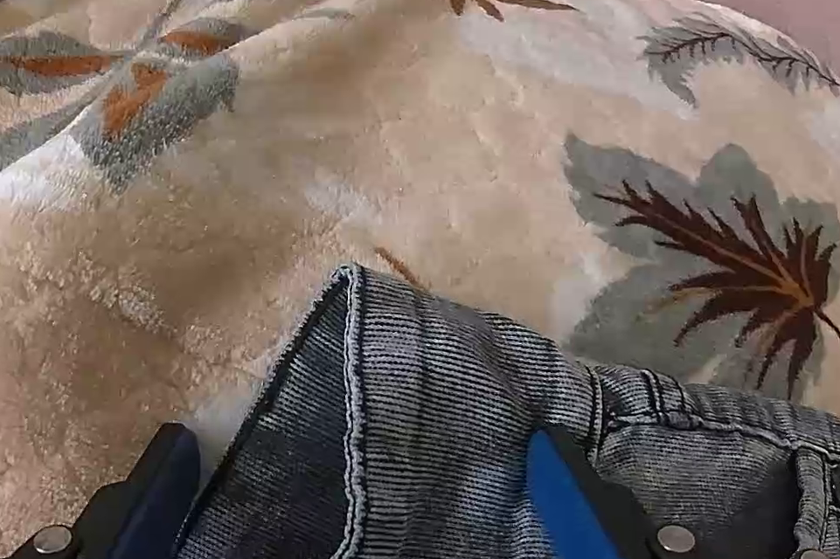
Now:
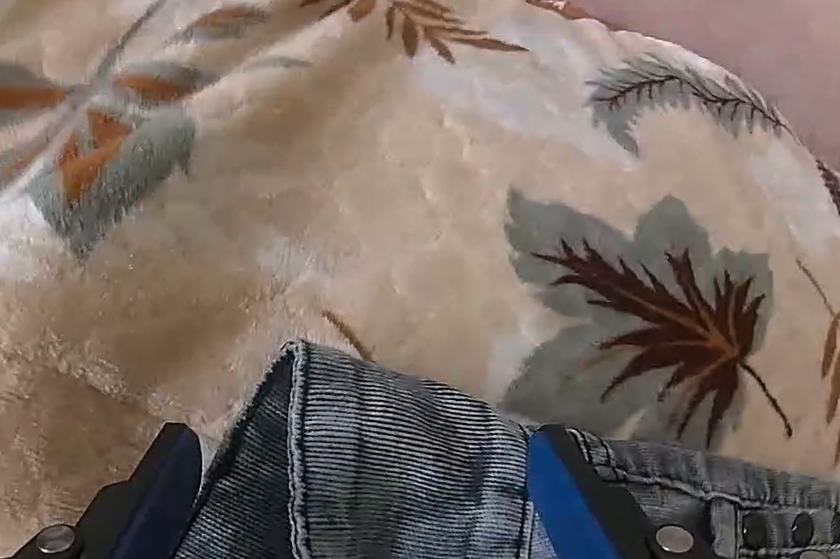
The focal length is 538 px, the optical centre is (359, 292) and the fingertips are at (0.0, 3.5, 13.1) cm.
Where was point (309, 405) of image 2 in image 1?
[367, 329]
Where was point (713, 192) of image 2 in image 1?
[774, 145]
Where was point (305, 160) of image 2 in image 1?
[352, 105]
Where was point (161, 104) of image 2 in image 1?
[205, 55]
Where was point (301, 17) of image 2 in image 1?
out of view
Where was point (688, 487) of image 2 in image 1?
[772, 436]
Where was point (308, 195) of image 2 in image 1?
[357, 137]
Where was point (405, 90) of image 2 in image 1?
[452, 43]
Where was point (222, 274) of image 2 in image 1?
[268, 208]
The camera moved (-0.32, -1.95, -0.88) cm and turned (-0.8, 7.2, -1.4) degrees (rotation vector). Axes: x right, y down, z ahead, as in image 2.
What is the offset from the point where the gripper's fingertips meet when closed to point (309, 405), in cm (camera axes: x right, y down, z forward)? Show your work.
Same point in image 1: (367, 329)
Lens distortion: small
Corrected for the turn = (367, 329) rotated by (0.8, -7.2, 1.4) degrees = (298, 321)
Shift in y = 321 - 405 = -84 px
Pixels from centre = 321 - 292 = 29 px
Depth = (focal length * move down - pixels from centre * move ahead) / shift = (538 * (-1.95) - 29 * (-0.88)) / (-84) = (-1049.1 - (-25.52)) / (-84) = -1023.58 / (-84) = 12.2 cm
Right of the camera = (x - centre x) * depth / focal length = (309 - 359) * 12.2 / 538 = -1.1 cm
Down from the camera = (y - centre y) * depth / focal length = (405 - 292) * 12.2 / 538 = 2.6 cm
Offset = (right, down, depth) - fingertips = (-1.1, 2.6, 12.2) - (0.0, 3.5, 13.1) = (-1.1, -0.9, -0.9) cm
Is that point where the fingertips would close? maybe
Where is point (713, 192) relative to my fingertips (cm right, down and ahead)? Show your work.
Same point in image 1: (774, 145)
Lens distortion: too large to triangulate
Depth: about 22.6 cm
Right of the camera: about 17.9 cm
Down from the camera: about -5.1 cm
Offset = (right, down, depth) - fingertips = (17.9, -5.1, 22.6) - (0.0, 3.5, 13.1) = (17.9, -8.6, 9.5) cm
Is that point where the fingertips would close? no
